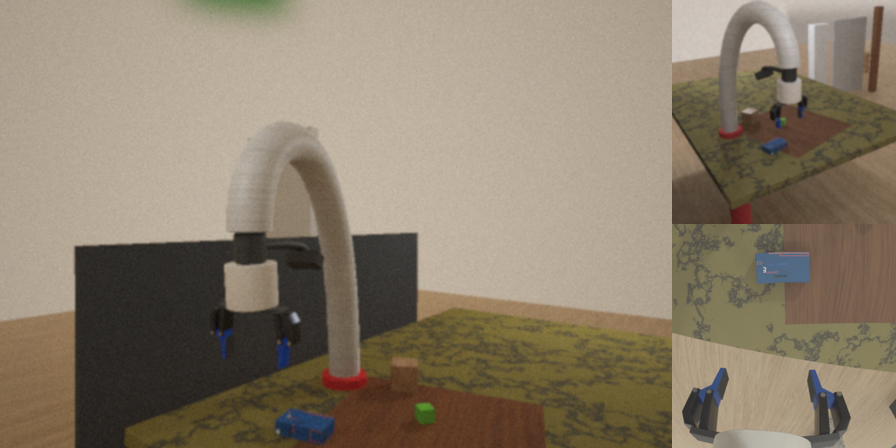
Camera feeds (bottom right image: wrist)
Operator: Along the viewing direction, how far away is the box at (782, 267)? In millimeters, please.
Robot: 207 mm
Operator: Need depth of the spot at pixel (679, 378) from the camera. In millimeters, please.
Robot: 1126 mm
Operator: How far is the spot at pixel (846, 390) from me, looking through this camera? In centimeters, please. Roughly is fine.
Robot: 128 cm
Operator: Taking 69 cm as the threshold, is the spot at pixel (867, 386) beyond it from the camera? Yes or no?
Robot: Yes
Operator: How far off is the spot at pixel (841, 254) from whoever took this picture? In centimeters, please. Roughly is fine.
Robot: 22 cm
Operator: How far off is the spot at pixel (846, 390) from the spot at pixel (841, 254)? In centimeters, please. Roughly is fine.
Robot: 133 cm
